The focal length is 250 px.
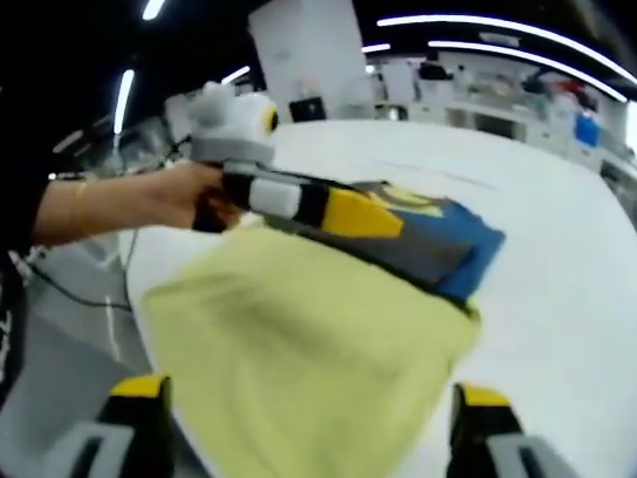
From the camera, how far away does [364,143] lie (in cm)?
69.6

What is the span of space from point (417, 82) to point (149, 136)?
498.2 centimetres

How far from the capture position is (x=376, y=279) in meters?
0.251

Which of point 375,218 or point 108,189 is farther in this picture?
point 108,189

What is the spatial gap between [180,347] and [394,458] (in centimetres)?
23.6

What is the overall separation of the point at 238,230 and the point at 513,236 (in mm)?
425

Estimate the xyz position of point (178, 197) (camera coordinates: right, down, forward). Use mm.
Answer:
(-121, -39, 189)

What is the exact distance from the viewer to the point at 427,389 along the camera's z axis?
0.146 m

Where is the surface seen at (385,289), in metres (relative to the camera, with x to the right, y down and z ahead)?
(0.068, 0.050, 0.236)

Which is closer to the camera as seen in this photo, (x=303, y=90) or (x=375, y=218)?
(x=375, y=218)

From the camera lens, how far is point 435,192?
37.9 cm

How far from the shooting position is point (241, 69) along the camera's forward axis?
407.7 cm

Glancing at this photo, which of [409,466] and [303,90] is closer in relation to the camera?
[409,466]

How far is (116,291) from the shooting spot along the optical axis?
0.341 m

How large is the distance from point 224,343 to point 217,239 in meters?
0.221

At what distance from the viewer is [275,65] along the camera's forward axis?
2.629m

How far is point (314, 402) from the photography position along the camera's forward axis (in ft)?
0.517
